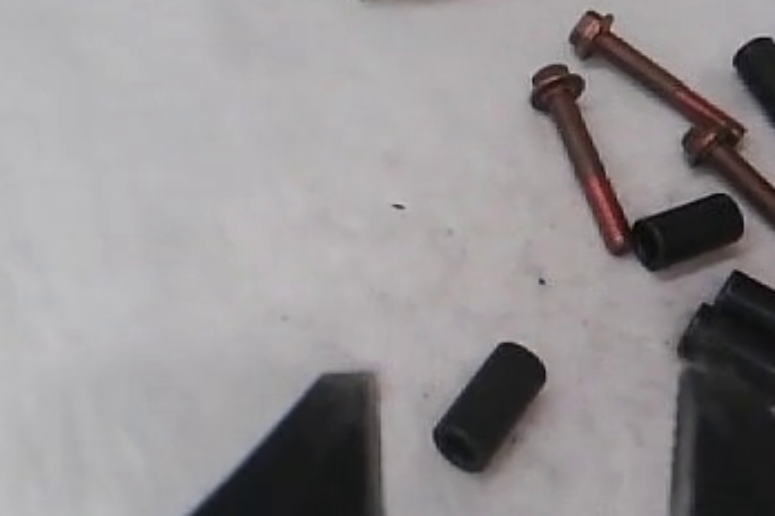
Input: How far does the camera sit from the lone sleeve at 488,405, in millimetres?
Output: 301 mm
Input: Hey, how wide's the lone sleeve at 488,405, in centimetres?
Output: 1.8 cm
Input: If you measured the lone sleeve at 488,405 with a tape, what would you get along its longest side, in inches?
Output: 1.5 in
